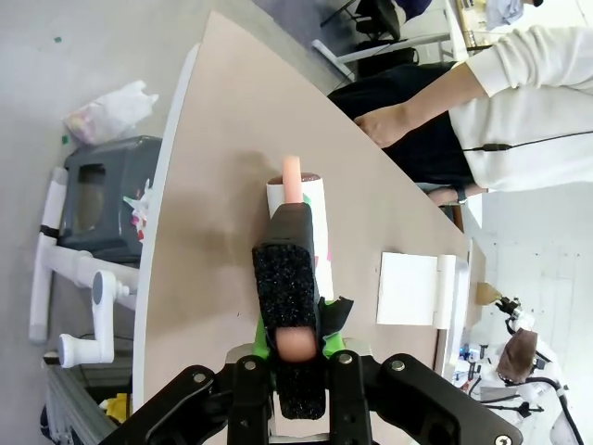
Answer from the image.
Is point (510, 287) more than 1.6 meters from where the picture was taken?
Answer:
yes
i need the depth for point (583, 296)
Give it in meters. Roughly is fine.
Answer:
2.74
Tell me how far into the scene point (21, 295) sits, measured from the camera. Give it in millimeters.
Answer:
660
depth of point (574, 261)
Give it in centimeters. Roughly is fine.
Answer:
286
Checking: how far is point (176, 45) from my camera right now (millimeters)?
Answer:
1054
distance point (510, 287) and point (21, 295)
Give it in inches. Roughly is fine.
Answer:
161
